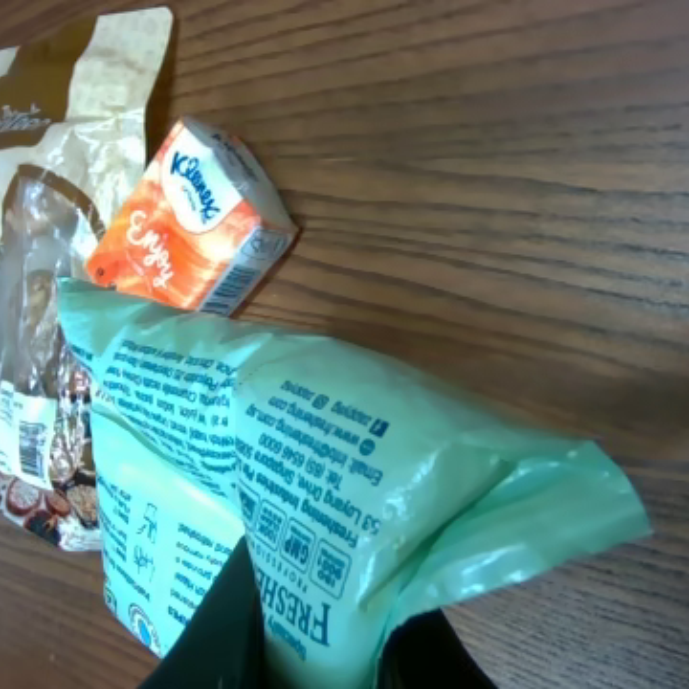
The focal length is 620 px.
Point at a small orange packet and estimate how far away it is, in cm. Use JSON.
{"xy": [203, 230], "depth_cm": 20.6}
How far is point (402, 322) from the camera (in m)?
0.195
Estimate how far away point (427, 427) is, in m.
0.070
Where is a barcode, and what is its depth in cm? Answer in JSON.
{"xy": [27, 429], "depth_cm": 25.9}
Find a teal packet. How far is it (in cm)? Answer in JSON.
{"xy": [406, 504], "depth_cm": 6.5}
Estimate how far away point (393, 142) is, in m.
0.194
